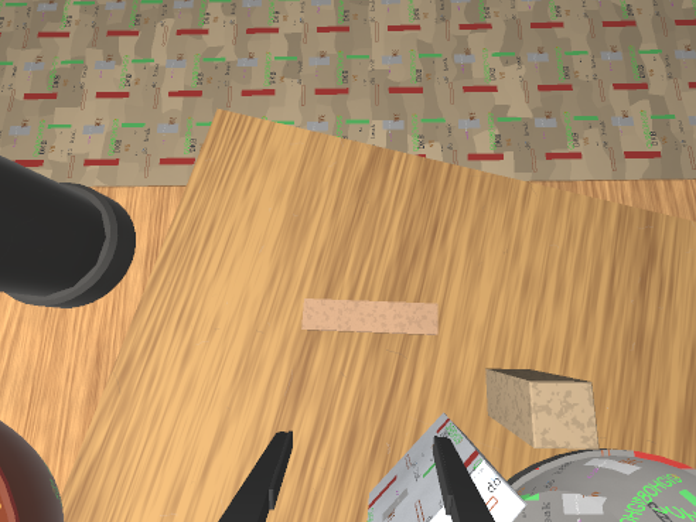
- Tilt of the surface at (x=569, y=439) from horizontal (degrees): 0
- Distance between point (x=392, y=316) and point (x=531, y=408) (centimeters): 9.4
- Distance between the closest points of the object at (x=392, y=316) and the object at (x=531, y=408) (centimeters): 4.2
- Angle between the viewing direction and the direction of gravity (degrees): 14
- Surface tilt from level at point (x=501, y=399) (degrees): 90
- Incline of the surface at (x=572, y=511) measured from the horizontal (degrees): 0
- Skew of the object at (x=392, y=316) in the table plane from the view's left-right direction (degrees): 3
